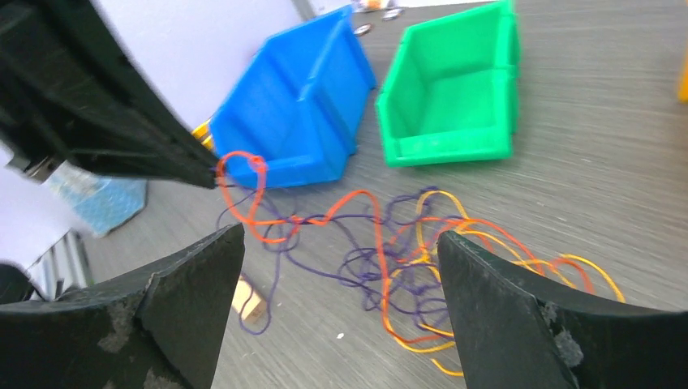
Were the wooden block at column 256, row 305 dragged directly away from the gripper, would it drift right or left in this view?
left
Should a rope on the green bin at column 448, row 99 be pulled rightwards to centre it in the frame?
no
